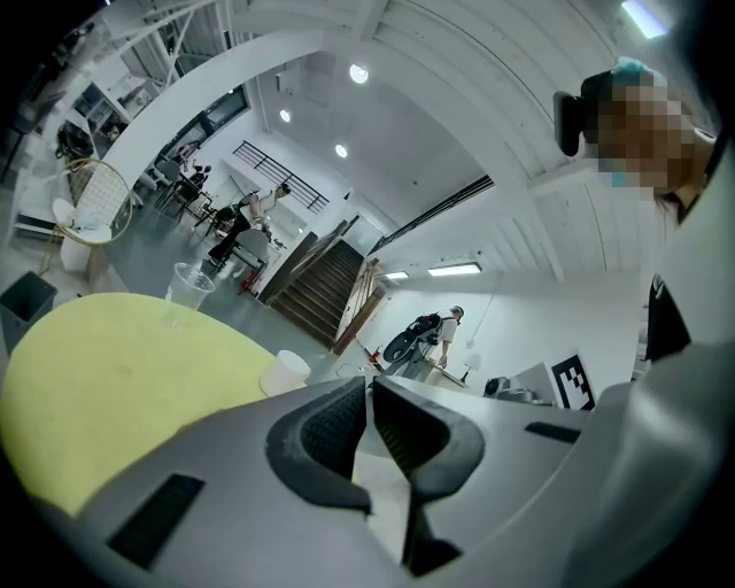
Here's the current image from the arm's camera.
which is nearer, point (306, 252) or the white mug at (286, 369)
the white mug at (286, 369)
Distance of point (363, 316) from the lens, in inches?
approximately 104.3 inches
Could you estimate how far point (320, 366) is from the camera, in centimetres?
approximately 182.7 centimetres
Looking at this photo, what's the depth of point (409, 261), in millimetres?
approximately 4183 millimetres
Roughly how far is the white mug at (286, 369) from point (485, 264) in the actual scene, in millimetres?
approximately 3138 millimetres
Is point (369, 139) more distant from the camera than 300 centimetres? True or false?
true
